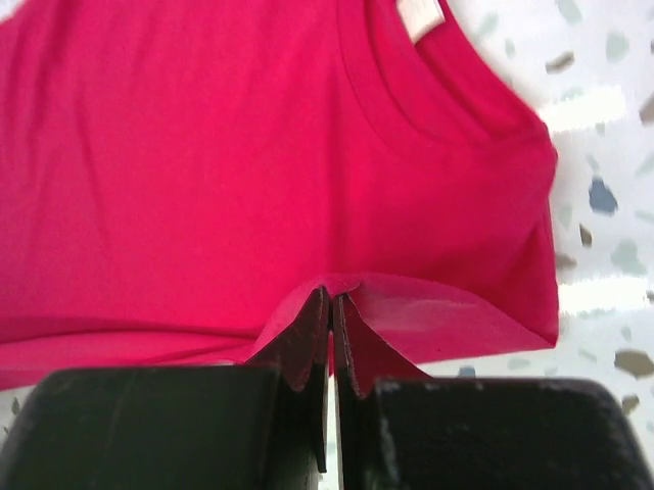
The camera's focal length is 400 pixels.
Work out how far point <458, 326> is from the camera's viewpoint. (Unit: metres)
About 0.251 m.
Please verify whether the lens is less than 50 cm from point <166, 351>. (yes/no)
Yes
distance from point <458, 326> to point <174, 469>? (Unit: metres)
approx 0.241 m
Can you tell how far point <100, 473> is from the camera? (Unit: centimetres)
Approximately 2.9 cm.
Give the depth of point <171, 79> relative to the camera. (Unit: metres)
Point <171, 79> sits about 0.313 m away.
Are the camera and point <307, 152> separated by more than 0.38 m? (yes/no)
No
